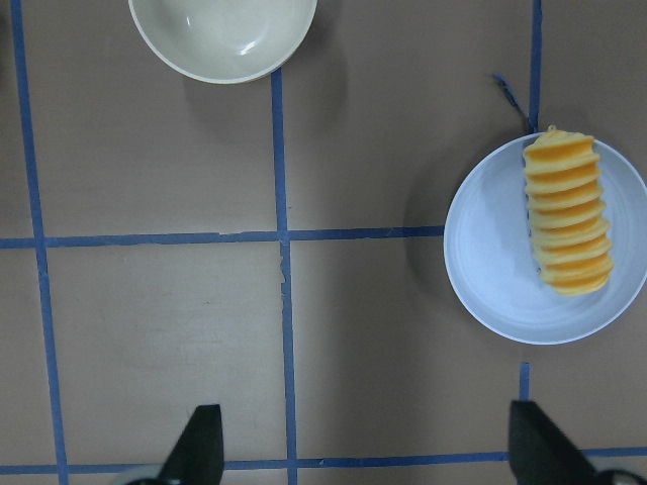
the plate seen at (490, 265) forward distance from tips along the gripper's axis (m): 0.30
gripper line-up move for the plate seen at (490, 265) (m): right 0.15; up 0.00
